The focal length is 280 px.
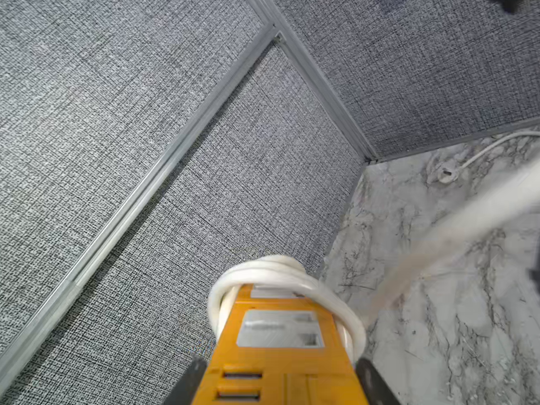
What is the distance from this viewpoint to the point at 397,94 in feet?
2.414

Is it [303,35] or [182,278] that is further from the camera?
[303,35]

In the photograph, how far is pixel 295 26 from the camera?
0.738 metres

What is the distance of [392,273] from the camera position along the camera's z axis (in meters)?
0.571

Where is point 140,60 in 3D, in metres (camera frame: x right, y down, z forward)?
(-0.252, -0.257, 0.560)

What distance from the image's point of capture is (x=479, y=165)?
58.6cm

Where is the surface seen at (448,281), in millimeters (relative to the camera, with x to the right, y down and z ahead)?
(318, 132, 485)

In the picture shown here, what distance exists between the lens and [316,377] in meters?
0.072

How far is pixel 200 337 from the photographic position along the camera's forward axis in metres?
0.611

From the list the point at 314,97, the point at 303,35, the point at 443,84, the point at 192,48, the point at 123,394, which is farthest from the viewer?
the point at 314,97

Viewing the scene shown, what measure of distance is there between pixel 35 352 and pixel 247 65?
2.171ft

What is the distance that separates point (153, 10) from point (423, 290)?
28.79 inches

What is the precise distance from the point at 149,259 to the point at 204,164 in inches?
8.75

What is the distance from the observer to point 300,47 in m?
0.759

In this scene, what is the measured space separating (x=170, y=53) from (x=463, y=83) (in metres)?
0.649

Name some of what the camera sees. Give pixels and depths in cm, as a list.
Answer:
- small white plug (446, 174): 63.1 cm

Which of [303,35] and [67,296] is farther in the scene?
[303,35]

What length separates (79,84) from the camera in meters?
0.502
